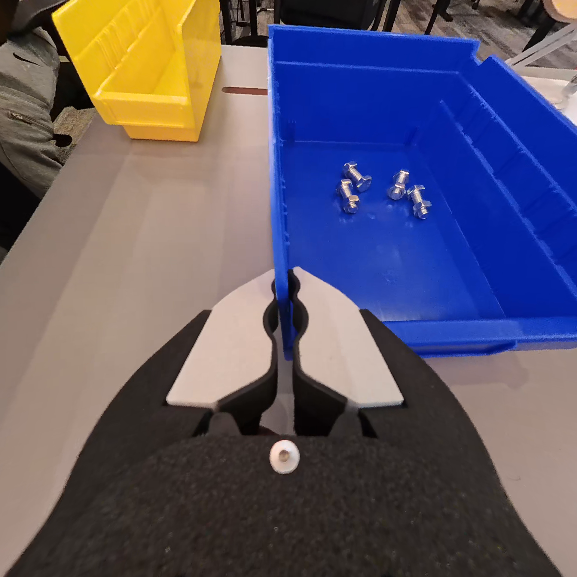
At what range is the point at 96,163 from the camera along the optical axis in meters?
0.271

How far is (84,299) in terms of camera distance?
19.3cm

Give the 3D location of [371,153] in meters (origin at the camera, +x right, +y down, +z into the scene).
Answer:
(0.106, -0.172, 0.308)

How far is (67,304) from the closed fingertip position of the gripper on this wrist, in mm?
180

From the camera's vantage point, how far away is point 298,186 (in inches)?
10.66

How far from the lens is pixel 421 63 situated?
0.825 feet

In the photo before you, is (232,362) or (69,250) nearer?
(232,362)

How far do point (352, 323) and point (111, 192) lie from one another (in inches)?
11.27

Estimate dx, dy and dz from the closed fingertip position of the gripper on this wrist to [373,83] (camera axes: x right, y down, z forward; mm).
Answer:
(93, -212, 119)

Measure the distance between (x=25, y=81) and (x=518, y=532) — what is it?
1.021 m

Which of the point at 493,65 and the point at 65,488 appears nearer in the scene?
the point at 65,488

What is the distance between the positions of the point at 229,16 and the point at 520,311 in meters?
2.617

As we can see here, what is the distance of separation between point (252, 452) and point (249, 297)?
0.201 feet

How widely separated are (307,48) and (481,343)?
300 millimetres

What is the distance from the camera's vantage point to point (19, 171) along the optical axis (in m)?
0.574

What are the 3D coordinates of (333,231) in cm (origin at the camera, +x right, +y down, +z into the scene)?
(4.5, -5.7, 24.2)

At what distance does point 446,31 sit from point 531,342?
4.288 m

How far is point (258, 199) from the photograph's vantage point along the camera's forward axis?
26.0 cm

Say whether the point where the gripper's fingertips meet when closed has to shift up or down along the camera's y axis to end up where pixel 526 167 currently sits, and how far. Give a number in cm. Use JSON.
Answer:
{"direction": "up", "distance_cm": 8.7}

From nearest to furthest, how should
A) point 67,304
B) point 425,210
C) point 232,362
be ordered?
1. point 232,362
2. point 67,304
3. point 425,210

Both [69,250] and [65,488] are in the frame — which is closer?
[65,488]

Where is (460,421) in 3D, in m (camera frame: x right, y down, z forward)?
(0.042, 0.032, 0.059)

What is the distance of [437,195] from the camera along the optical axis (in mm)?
274

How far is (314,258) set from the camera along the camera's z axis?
0.738 feet

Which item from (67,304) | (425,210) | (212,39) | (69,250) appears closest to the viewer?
(67,304)

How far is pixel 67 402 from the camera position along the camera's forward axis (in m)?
0.158

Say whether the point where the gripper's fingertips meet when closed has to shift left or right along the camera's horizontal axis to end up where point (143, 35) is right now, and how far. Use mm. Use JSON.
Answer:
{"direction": "left", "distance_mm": 190}
